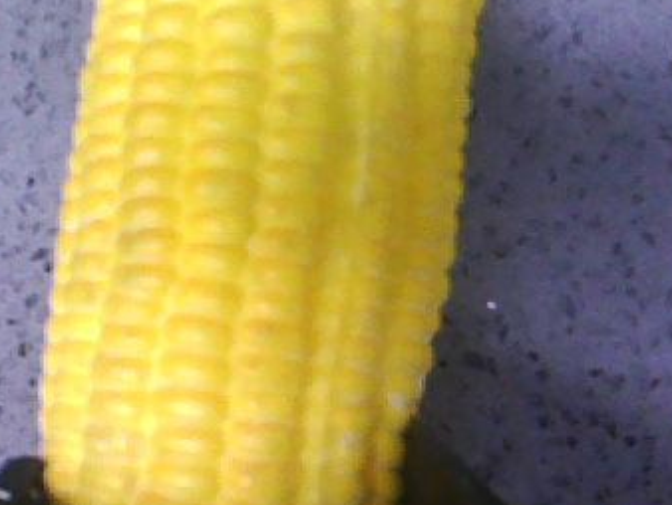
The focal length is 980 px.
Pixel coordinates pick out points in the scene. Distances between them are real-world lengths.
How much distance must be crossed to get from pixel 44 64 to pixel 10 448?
6.2 cm

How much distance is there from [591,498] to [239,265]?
0.078 meters

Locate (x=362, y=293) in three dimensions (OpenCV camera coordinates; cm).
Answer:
(0.3, 0.4, 10.7)

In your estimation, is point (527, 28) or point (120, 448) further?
point (527, 28)

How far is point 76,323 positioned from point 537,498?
3.14 inches

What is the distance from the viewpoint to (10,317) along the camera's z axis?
0.485 ft

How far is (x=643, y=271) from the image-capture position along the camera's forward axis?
162 mm

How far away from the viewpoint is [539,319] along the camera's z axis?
0.158m

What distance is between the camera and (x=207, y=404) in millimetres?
100

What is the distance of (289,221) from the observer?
0.104 m

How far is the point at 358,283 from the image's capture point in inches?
4.19

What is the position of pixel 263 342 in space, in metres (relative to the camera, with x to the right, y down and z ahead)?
(-0.008, 0.009, 0.102)

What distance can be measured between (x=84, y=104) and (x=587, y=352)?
0.287 feet

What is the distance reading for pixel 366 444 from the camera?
10.6cm

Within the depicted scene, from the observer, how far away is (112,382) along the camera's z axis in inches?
4.02

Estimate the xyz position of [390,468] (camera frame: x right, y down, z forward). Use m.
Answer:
(0.006, 0.024, 0.109)

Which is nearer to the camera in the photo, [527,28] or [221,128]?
[221,128]

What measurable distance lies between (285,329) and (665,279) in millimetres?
82

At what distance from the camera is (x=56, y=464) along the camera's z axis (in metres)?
0.105

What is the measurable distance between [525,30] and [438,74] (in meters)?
0.058

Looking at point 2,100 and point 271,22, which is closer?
point 271,22
